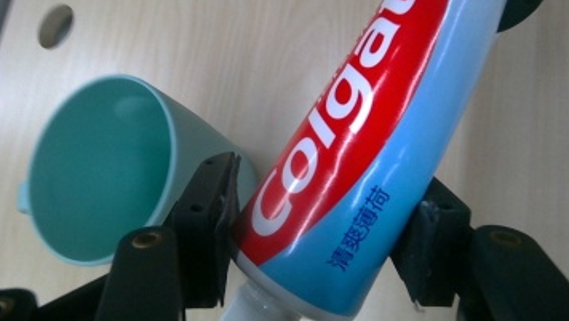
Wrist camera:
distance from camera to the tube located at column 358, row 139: 3 in
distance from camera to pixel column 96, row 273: 10 in
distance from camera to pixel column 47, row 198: 7 in
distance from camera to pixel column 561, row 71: 7 in
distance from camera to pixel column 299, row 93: 9 in
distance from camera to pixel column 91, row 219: 7 in
